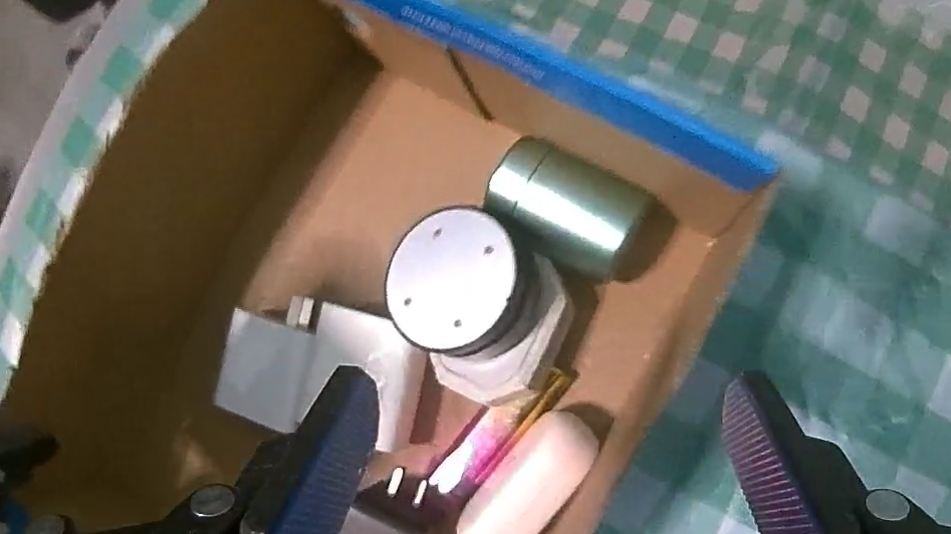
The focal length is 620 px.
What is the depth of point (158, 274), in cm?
26.0
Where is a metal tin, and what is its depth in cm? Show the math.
Location: (584, 214)
Opposite edges: (493, 173), (630, 242)
Span in the image = sqrt((630 - 493)^2 + (242 - 173)^2) = 153 px
True span: about 6.3 cm
Distance from the camera = focal length * true span / span in the image = 620 * 6.3 / 153 = 25.5 cm
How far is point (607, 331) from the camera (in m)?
0.281
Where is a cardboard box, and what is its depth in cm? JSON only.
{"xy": [311, 114], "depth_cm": 31.9}
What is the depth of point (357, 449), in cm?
10.2
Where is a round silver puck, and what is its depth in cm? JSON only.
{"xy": [456, 277], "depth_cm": 23.8}
